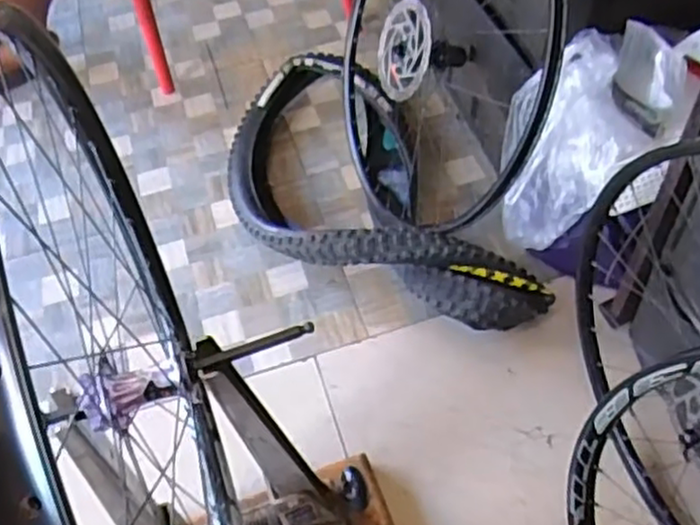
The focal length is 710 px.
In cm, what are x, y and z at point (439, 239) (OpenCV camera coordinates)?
(14.2, -3.6, 111.5)

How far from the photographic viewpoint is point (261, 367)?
1.16m

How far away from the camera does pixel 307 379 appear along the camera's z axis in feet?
3.77

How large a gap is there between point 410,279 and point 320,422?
0.906ft

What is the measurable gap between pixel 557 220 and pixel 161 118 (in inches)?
36.61

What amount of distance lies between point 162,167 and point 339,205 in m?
0.39

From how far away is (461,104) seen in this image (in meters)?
1.49

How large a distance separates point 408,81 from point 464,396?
0.51m

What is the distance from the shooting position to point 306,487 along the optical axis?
80.7 cm

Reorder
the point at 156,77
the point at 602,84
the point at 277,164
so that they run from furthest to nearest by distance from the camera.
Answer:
the point at 156,77 > the point at 277,164 > the point at 602,84

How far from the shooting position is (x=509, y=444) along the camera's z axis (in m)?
1.05

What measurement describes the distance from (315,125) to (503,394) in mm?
718

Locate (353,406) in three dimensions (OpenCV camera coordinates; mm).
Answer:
(6, 224, 1098)

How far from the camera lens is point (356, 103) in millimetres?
1425

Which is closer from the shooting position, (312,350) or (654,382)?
(654,382)

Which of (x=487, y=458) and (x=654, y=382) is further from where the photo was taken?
(x=487, y=458)

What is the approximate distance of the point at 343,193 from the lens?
138.4 cm

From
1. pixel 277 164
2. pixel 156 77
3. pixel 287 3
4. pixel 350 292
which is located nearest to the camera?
pixel 350 292

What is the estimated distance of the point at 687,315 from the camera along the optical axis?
3.093 feet

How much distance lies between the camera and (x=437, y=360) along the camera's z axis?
113.0cm

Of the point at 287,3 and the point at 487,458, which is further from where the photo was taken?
the point at 287,3

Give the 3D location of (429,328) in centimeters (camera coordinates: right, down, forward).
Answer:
(13.2, 10.9, 116.7)

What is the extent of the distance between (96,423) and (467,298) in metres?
0.68
